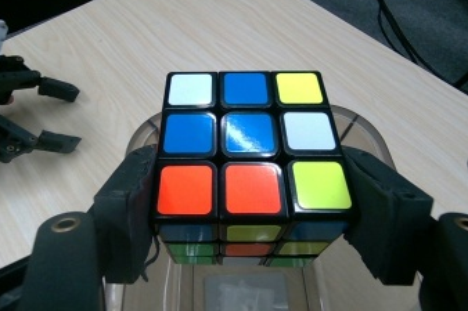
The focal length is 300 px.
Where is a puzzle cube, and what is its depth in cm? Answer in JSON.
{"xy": [248, 145], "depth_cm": 9.1}
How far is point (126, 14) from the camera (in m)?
0.454
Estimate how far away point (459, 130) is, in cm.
35.2
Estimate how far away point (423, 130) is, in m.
0.352
